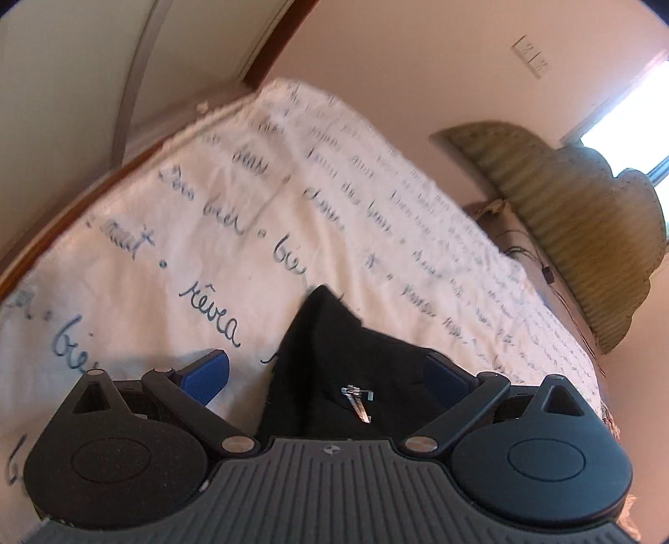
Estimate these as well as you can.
<question>Point to a metal clasp.</question>
<answer><358, 402></answer>
<question>I'd like the distance from the camera to the spot at pixel <545, 368>.</question>
<answer>468 millimeters.</answer>
